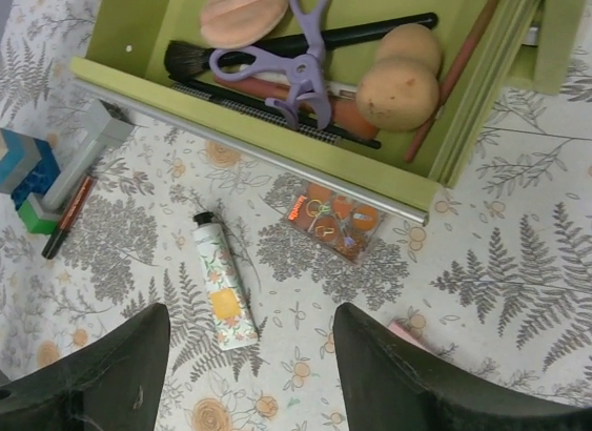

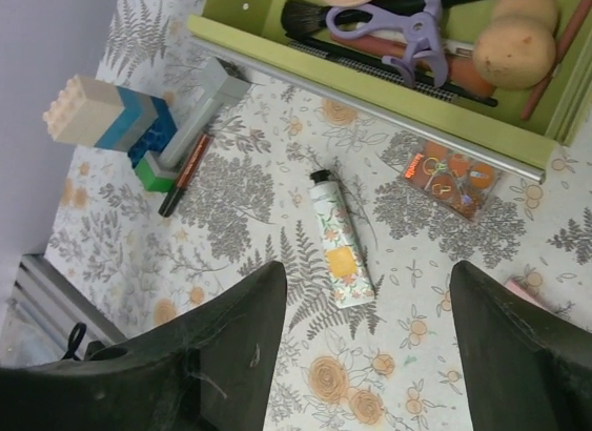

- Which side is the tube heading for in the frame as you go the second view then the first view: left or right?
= left
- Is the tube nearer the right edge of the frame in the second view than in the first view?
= yes
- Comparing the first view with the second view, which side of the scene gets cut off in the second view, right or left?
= right
